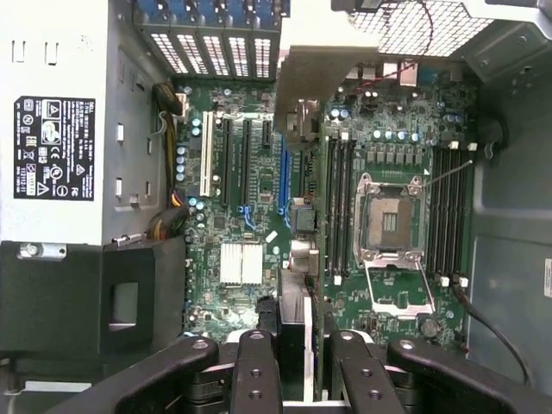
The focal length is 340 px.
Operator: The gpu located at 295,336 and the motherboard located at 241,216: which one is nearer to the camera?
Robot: The gpu.
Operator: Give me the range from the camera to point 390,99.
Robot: 0.362 m.
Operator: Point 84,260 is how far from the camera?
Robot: 0.214 m.
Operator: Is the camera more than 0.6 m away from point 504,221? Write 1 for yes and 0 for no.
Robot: 0
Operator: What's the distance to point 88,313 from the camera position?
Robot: 0.215 m.
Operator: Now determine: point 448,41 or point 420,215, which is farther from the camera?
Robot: Point 420,215.
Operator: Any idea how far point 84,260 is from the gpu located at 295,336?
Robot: 0.162 m.
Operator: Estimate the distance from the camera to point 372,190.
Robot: 0.359 m.
